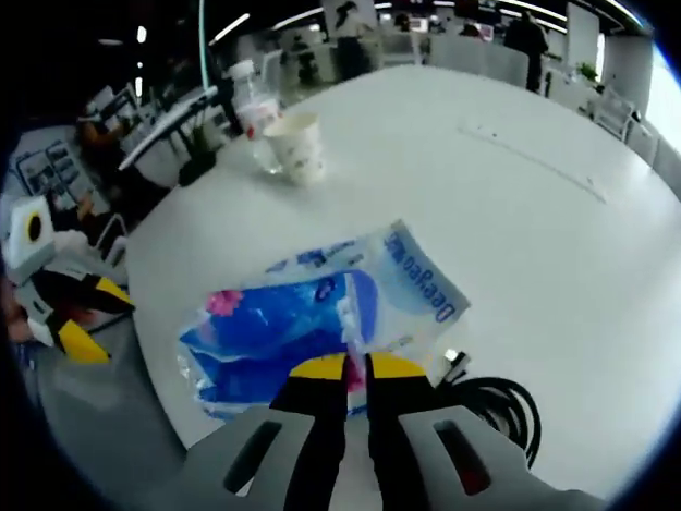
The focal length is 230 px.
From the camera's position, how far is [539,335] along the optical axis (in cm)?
12.6

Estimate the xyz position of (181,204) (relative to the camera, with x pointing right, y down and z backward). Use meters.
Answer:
(-0.300, -0.094, -0.353)

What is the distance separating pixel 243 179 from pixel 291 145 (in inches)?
5.81

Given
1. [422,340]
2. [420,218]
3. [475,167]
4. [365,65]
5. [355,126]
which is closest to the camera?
[422,340]

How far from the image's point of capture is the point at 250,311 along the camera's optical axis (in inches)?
6.05

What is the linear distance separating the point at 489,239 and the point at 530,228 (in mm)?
58

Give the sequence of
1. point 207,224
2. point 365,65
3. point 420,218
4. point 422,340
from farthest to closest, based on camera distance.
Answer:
point 365,65, point 207,224, point 420,218, point 422,340

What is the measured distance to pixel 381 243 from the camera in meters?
0.197

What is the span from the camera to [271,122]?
258mm

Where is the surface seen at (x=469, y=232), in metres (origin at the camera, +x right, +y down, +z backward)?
(0.123, -0.021, -0.196)

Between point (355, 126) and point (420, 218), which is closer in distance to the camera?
point (420, 218)

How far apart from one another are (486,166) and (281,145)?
0.260 m

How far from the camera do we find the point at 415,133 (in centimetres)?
32.0

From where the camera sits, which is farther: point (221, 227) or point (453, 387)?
point (221, 227)

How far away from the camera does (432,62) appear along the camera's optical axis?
0.678 m

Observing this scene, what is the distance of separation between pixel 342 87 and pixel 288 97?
3.452m

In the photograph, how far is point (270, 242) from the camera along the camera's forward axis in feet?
0.788

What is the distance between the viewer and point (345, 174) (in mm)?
282

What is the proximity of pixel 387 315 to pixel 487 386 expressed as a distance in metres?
0.090

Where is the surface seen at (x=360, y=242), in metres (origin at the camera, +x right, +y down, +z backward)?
(0.017, -0.012, -0.204)

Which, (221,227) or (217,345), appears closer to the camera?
(217,345)

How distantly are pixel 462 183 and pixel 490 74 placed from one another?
82.8 centimetres

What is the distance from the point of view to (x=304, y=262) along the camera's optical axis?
0.686 ft
